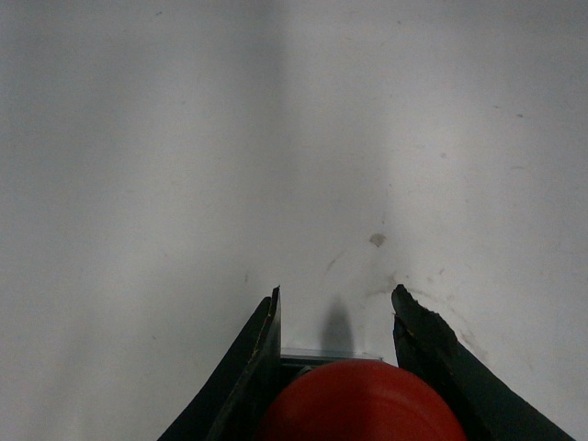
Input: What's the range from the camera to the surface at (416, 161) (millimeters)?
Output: Seen from the camera, the surface at (416, 161) lies at a depth of 143 mm.
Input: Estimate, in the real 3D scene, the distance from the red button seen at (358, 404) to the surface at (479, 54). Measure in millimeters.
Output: The estimated distance from the surface at (479, 54) to the red button seen at (358, 404) is 152 mm.
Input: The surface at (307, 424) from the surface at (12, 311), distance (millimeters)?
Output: Between the surface at (307, 424) and the surface at (12, 311), the distance is 127 mm.
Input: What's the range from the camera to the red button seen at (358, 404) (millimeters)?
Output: The z-distance from the camera to the red button seen at (358, 404) is 61 mm.
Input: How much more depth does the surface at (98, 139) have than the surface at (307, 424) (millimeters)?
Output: The offset in depth of the surface at (98, 139) relative to the surface at (307, 424) is 90 mm.
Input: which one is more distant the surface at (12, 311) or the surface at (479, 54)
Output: Depth comparison of the surface at (12, 311) and the surface at (479, 54): the farther is the surface at (479, 54).
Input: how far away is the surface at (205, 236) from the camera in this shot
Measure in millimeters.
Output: The surface at (205, 236) sits 139 mm from the camera.
